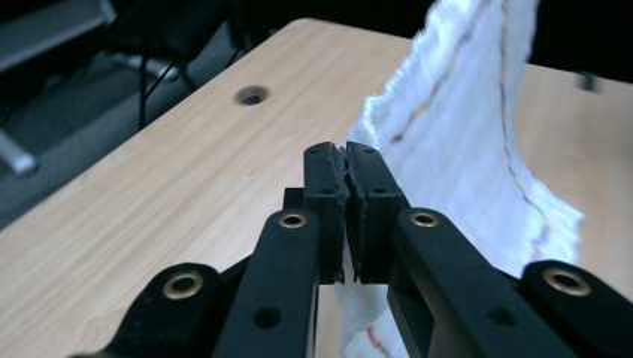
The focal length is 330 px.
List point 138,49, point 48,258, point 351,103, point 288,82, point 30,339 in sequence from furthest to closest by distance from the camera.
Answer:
point 138,49 > point 288,82 > point 351,103 > point 48,258 > point 30,339

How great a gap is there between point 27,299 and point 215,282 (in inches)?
13.42

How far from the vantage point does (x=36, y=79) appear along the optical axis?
1.782m

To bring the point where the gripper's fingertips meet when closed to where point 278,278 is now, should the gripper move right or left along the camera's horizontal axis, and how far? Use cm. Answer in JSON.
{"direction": "left", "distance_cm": 1.7}

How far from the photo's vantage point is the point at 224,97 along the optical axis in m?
0.474

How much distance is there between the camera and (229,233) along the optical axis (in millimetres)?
320

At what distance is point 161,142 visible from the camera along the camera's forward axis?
416mm

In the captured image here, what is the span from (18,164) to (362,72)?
156.3 centimetres

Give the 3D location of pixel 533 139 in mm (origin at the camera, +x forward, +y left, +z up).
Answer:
(377, -254, 47)

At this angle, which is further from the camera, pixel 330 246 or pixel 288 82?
pixel 288 82

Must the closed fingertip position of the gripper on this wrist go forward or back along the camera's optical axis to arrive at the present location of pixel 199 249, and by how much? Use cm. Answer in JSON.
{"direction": "forward", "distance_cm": 19.8}

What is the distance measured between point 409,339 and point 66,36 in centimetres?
216.3

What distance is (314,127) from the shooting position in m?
0.416

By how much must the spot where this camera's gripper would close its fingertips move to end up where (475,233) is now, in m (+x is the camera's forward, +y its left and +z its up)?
(0.157, -0.122, -0.043)

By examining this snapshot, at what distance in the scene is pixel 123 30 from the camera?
1.131m

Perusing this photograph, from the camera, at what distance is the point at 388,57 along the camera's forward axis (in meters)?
0.516

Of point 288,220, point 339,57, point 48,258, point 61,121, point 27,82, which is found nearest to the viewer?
point 288,220

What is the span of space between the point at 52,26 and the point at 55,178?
2.766ft

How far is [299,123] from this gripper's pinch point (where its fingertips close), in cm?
32.3

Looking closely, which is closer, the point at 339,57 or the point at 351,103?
the point at 351,103

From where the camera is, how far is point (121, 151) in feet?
1.344

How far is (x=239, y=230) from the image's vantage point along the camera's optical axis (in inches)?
12.61

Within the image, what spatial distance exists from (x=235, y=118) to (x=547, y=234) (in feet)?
1.233

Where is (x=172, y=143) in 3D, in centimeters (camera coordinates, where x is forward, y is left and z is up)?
(41.3, 18.5, 4.5)

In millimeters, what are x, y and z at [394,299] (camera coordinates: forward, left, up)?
(80, -19, -29)

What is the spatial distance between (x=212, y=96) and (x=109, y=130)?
4.344 ft

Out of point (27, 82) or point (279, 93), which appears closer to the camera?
point (279, 93)
